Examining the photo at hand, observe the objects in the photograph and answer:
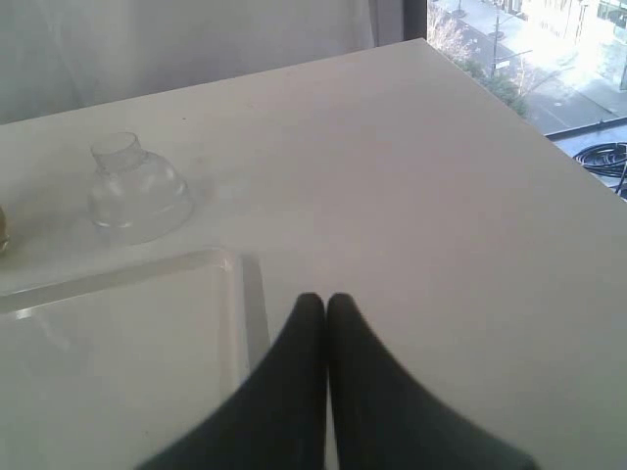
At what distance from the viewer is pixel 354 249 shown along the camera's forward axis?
400 millimetres

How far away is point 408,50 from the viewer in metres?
0.78

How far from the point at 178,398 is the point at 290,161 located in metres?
0.29

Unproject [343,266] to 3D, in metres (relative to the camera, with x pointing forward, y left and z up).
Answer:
(0.384, -0.025, -0.045)

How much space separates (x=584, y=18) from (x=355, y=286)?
1.95m

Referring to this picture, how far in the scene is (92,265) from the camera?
0.43 meters

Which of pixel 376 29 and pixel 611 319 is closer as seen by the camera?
pixel 611 319

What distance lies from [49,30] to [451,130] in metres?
0.63

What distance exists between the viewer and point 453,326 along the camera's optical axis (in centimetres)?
32.1

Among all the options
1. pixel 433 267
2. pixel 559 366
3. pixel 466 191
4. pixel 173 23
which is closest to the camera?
pixel 559 366

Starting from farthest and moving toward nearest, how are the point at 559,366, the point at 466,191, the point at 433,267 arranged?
the point at 466,191 → the point at 433,267 → the point at 559,366

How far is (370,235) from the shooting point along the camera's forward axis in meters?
0.41

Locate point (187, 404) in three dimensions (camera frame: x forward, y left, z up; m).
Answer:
(0.303, 0.078, -0.121)

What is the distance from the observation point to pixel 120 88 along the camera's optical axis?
810 millimetres

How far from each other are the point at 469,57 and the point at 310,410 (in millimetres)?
1994

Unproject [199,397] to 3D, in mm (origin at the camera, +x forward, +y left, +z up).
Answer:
(307, 71, -118)

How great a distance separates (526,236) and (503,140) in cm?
15.8

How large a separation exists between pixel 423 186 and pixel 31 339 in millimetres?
351

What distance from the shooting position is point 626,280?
331 millimetres

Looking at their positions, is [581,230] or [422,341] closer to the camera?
[422,341]

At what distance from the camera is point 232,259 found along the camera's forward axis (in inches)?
15.77

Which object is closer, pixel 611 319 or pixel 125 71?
pixel 611 319

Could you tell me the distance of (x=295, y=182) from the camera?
1.635 ft
